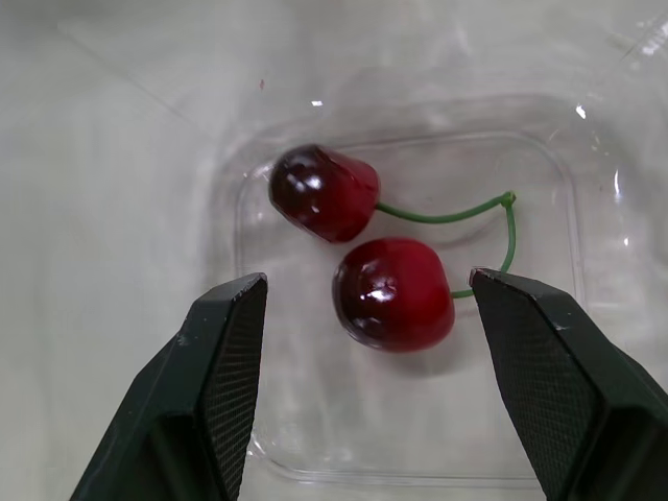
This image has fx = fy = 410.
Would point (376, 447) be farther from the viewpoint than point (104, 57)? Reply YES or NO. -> NO.
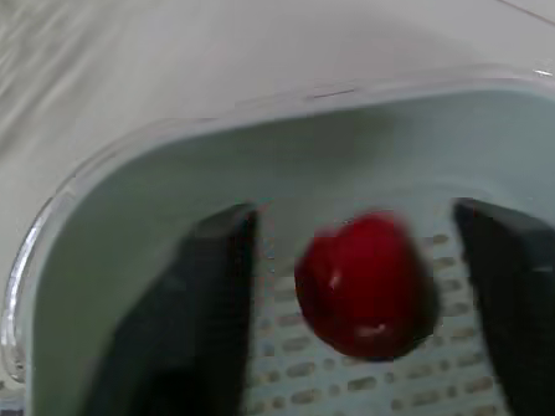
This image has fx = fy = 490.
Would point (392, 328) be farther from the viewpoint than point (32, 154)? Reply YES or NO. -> NO.
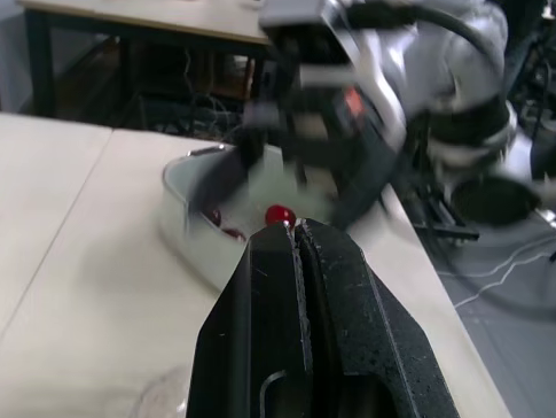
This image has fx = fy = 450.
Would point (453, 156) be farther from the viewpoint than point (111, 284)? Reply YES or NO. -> NO.
